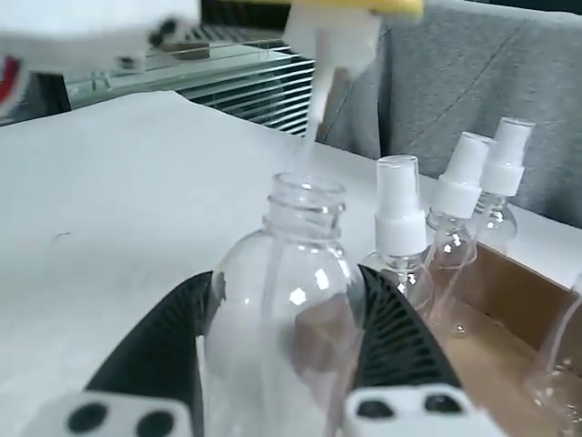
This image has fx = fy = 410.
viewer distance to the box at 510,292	283 millimeters
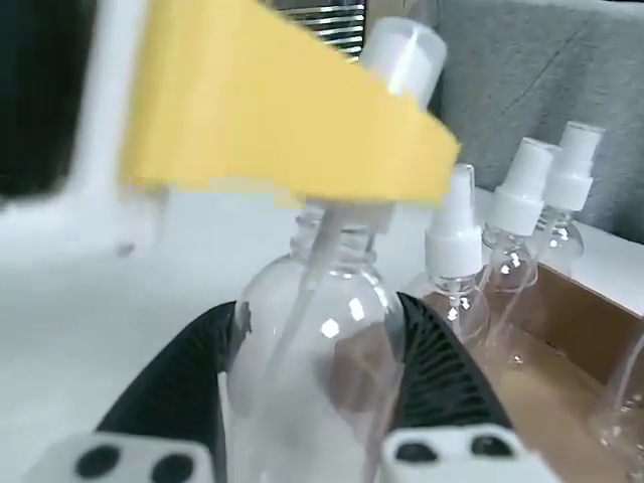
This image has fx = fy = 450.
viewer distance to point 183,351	101 millimeters
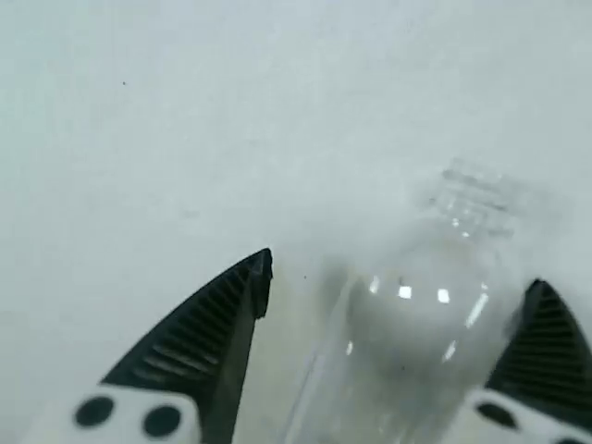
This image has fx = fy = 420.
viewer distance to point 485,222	122 millimeters
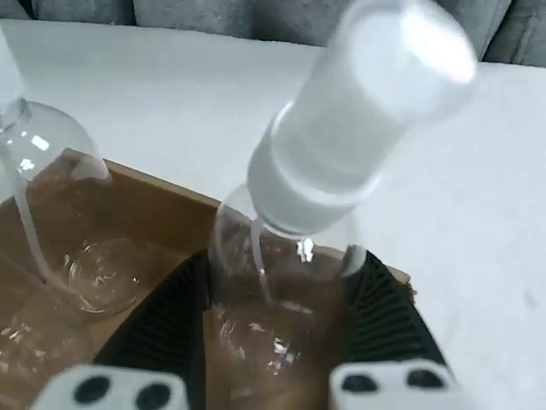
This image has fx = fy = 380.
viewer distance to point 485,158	236 millimeters
